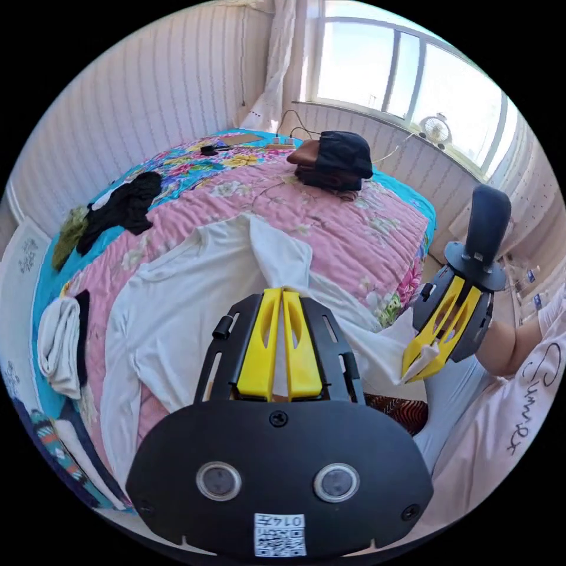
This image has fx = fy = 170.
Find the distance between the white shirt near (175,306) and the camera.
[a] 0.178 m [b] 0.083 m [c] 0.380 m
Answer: [c]
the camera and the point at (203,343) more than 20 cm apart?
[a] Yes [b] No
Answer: [a]
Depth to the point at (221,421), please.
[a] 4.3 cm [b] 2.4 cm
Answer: [a]
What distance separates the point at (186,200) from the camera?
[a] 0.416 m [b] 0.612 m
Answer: [b]
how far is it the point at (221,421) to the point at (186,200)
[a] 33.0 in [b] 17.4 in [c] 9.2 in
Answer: [a]
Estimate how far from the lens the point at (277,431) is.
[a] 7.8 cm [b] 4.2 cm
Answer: [b]
